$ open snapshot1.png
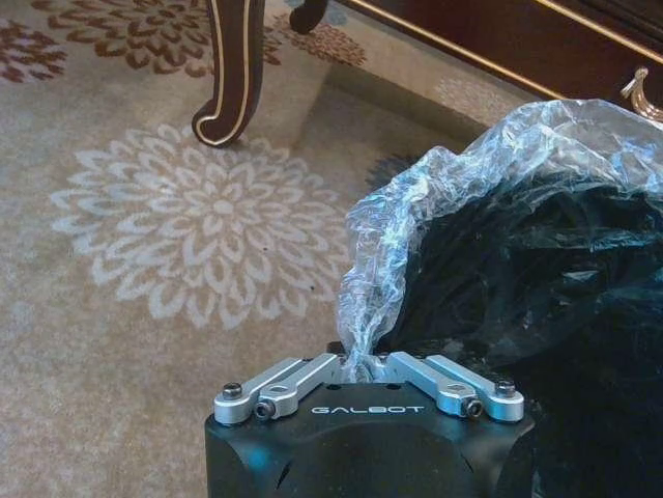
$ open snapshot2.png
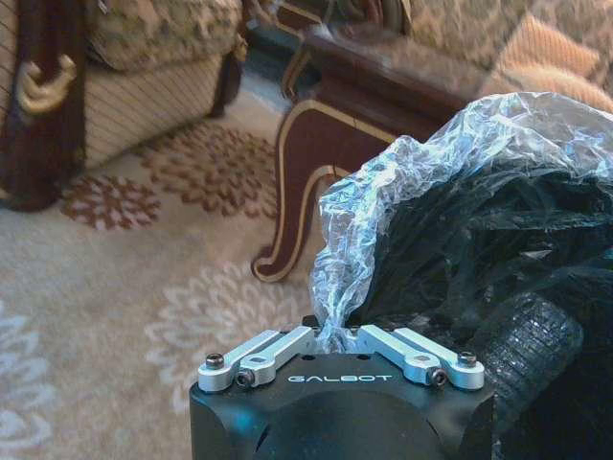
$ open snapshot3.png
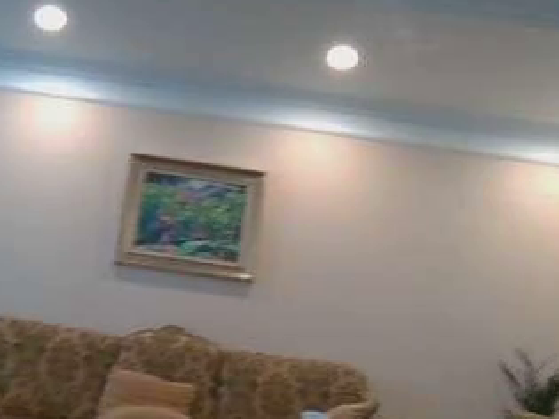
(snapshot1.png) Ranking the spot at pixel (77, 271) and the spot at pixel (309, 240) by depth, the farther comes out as the spot at pixel (309, 240).
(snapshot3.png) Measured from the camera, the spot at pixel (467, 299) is 432.3 cm away.
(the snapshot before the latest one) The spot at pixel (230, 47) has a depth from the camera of 117.0 cm.
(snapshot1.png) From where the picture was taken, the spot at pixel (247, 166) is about 76.9 cm away.
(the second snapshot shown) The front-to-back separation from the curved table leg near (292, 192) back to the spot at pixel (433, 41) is 137.7 cm.
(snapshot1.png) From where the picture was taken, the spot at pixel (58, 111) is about 68.8 cm away.
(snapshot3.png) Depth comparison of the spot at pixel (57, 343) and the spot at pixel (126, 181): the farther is the spot at pixel (126, 181).
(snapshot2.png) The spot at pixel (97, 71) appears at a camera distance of 78.7 cm.
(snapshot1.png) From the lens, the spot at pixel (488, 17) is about 54.1 cm away.
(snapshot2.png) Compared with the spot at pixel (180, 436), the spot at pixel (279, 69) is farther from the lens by 183.3 cm.
